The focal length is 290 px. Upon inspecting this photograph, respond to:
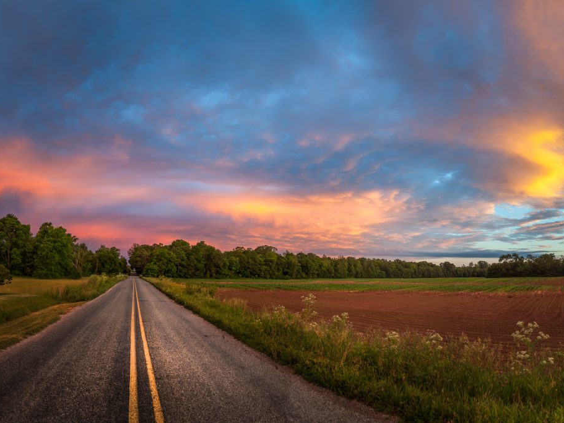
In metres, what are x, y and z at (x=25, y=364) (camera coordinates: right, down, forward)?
(-6.96, 4.16, 7.64)

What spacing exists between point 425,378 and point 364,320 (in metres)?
19.5

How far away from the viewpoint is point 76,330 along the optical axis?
494 inches

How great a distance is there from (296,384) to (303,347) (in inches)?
94.7

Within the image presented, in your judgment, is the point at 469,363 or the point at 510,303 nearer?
the point at 469,363

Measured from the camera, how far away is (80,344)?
995 centimetres

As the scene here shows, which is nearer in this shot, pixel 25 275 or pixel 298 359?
pixel 298 359

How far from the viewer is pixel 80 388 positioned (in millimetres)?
6069

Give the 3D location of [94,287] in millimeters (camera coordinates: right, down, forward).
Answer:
(-26884, 10893, 40770)

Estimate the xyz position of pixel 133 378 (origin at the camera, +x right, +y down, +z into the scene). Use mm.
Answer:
(-3481, 3901, 6692)

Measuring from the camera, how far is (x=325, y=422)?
16.0 feet

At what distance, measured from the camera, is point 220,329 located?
13142 millimetres

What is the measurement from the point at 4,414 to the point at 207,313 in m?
12.2

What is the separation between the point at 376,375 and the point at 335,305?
3108 cm

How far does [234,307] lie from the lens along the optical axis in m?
18.2

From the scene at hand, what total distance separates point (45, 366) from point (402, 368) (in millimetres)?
9075

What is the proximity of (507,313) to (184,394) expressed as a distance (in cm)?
3732

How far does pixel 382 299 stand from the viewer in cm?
5101

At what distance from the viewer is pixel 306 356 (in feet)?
26.5

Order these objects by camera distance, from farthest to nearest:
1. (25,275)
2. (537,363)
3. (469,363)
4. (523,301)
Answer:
(25,275), (523,301), (537,363), (469,363)

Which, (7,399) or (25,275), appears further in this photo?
(25,275)

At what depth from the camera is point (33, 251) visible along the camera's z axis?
252 ft

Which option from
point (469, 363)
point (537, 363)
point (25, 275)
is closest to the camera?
point (469, 363)
